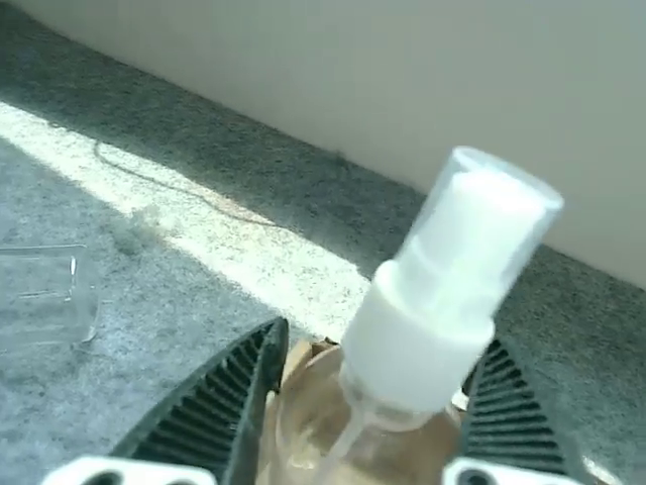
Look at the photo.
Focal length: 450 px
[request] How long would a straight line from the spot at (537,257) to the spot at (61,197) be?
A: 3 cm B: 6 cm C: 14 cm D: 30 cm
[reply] D
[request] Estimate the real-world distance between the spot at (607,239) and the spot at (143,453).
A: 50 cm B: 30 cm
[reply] B
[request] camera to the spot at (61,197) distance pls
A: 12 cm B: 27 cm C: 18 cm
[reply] B
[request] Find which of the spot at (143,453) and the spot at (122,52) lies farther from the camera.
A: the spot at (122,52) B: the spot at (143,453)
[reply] A
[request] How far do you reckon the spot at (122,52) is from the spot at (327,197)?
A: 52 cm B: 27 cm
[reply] B
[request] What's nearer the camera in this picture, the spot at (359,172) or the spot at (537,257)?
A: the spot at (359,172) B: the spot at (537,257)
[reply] B
